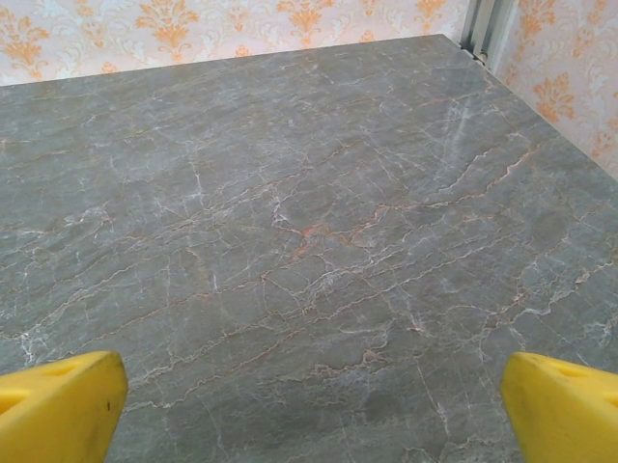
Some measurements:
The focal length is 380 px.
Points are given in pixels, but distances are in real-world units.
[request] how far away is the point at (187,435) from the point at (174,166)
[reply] Somewhere around 18.4 cm.
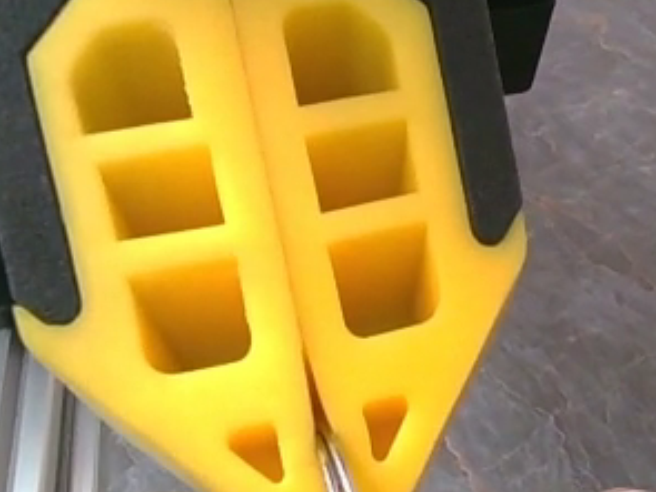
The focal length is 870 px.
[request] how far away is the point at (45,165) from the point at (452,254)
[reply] Somewhere around 4.0 cm.
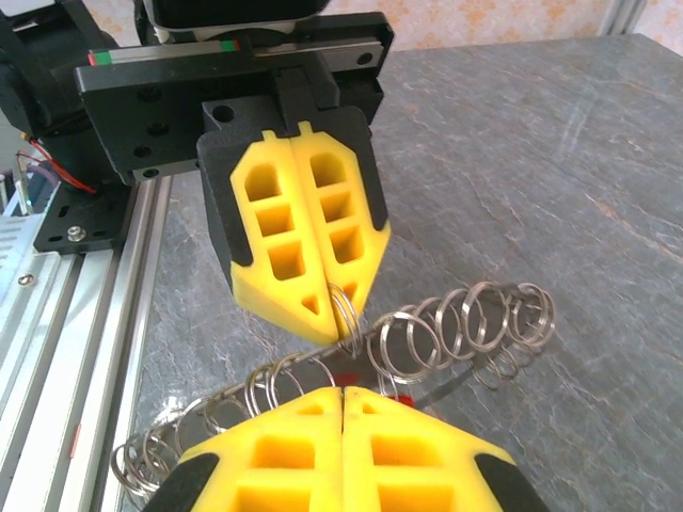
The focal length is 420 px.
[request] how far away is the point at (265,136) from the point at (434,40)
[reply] Somewhere around 66.1 cm.
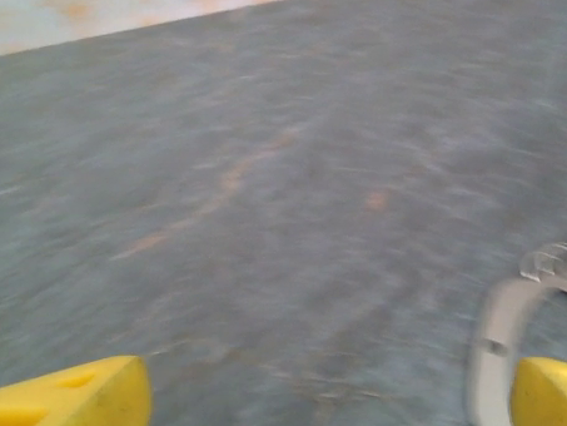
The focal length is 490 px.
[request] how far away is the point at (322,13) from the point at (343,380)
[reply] Somewhere around 44.1 cm.
